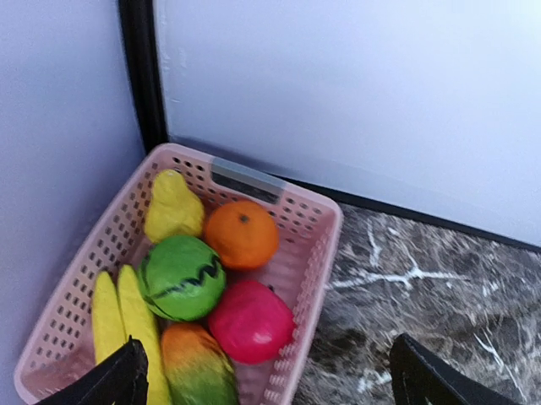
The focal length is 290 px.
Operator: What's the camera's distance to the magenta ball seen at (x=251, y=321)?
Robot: Looks like 23 cm.
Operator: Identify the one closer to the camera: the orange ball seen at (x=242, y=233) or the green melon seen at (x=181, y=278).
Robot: The green melon.
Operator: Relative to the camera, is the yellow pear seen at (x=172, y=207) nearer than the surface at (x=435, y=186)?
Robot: yes
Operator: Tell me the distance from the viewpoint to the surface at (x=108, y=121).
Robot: About 29 cm.
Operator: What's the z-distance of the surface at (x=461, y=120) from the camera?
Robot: It's roughly 28 cm from the lens.
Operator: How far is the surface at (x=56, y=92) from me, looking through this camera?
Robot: About 19 cm.
